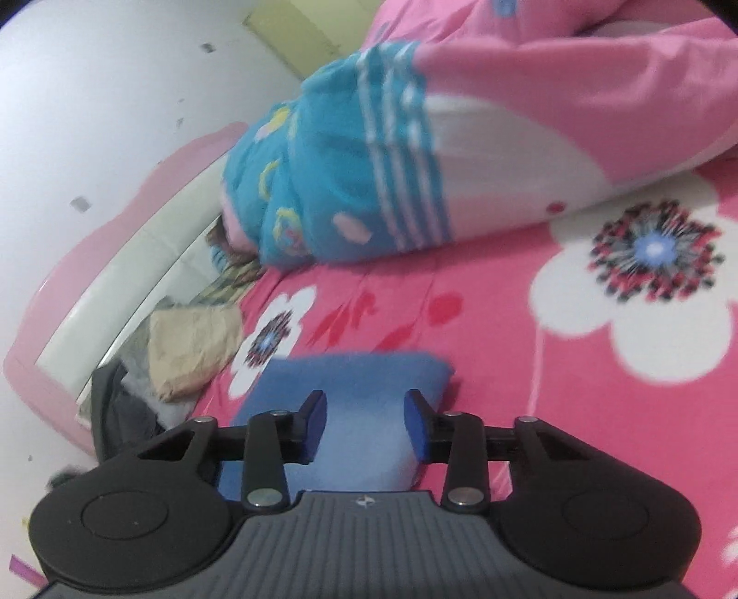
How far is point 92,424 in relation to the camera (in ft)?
2.146

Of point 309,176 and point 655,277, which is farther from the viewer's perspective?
point 309,176

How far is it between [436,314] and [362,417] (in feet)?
0.507

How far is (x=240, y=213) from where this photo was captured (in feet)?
2.756

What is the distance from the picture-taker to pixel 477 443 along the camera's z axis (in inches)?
3.22

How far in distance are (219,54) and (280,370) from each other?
2062mm

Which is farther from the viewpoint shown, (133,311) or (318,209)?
(133,311)

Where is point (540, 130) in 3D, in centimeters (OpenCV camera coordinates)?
(14.0, -15.2, 22.4)

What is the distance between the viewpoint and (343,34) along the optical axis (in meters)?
1.464

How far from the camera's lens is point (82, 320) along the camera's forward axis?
0.849 m

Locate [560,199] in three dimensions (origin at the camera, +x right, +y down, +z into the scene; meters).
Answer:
(0.183, -0.112, 0.277)

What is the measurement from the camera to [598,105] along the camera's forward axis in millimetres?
182

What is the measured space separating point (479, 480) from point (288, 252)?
2.217 feet

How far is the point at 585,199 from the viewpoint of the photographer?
0.878ft

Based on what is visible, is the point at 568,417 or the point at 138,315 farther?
the point at 138,315

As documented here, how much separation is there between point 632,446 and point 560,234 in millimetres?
232

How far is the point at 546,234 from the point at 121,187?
56.62 inches

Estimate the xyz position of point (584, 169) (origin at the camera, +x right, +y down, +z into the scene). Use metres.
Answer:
(0.187, -0.128, 0.235)

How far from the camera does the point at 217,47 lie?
142.6 cm

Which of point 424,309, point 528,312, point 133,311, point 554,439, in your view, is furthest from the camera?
point 133,311

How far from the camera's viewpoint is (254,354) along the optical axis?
2.067ft

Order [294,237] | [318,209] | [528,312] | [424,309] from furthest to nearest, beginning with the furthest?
1. [294,237]
2. [318,209]
3. [424,309]
4. [528,312]

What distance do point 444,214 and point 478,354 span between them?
0.152 m
